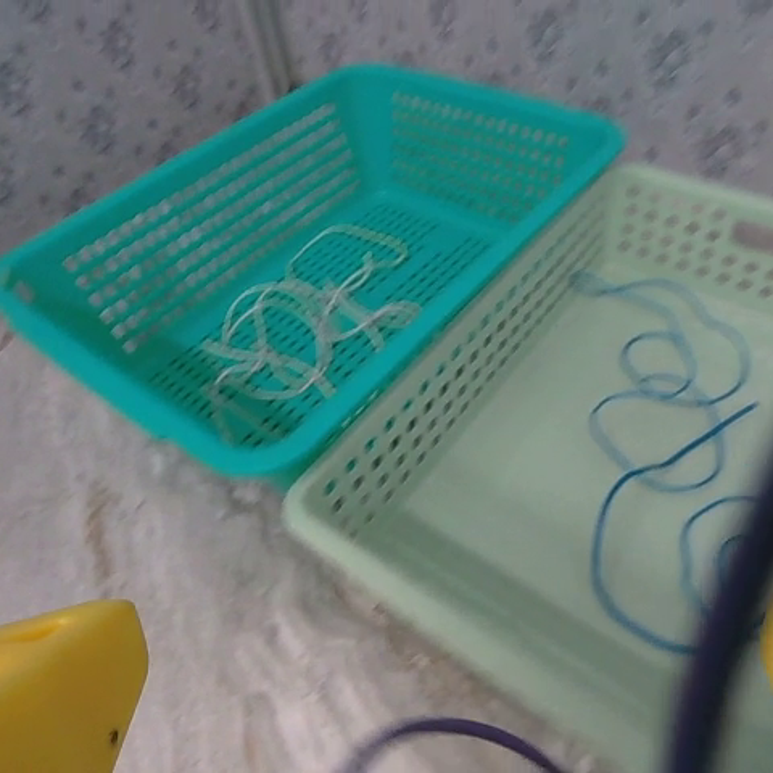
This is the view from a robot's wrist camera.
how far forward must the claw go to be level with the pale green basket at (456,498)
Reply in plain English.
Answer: Ignoring sideways offset, the pale green basket at (456,498) is ahead of the fingertips along the approach axis by 23.1 cm.
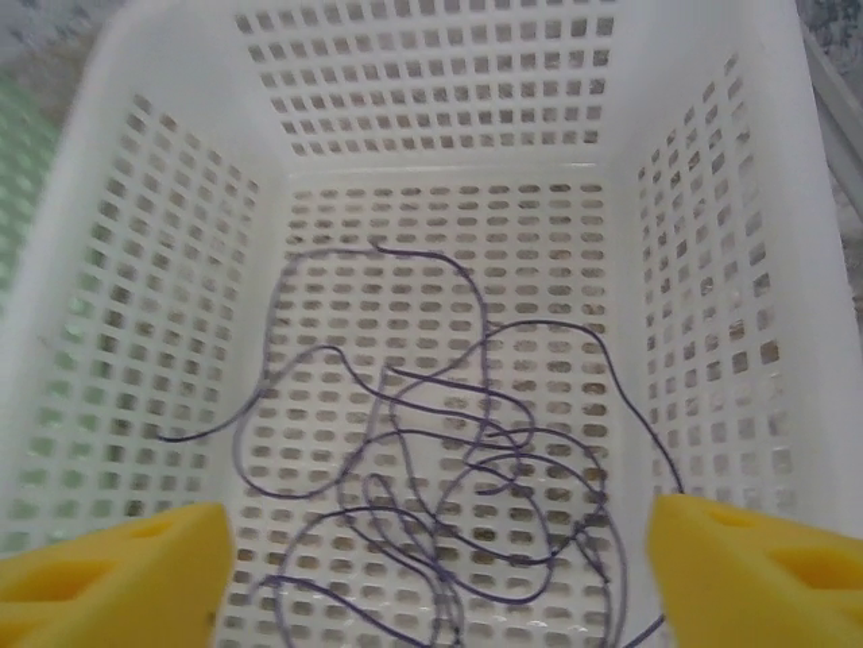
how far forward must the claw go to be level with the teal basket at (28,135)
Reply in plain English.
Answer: Ignoring sideways offset, the teal basket at (28,135) is ahead of the fingertips along the approach axis by 23.2 cm.
